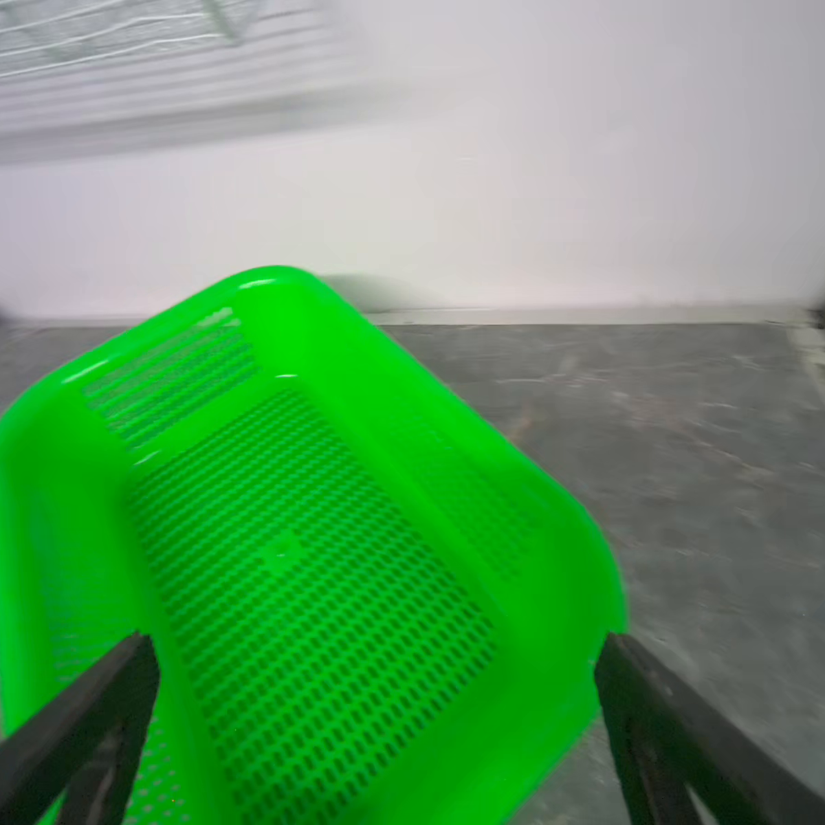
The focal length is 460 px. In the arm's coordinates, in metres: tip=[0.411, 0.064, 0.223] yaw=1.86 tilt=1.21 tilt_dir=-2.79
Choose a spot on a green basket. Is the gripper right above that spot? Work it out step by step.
Green basket: pixel (251, 493)
Spot straight below the gripper: (434, 776)
Error right in the picture ≈ -0.132 m
Error up in the picture ≈ 0.174 m
Picture right, in the arm's axes = (cos(yaw), sin(yaw)) = (cos(1.86), sin(1.86)) = (-0.285, 0.958)
Picture up, in the arm's axes = (-sin(yaw), cos(yaw)) = (-0.958, -0.285)
Move = error right × picture right + error up × picture up = -0.132 × (-0.285, 0.958) + 0.174 × (-0.958, -0.285) = (-0.129, -0.176) m
Goal = tip + move = (0.411, 0.064) + (-0.129, -0.176) = (0.282, -0.112) m
Length of the move = √((-0.129)² + (-0.176)²) = 0.218 m
Lined up (within 0.02 m)? 0.218 ≥ 0.02, so no
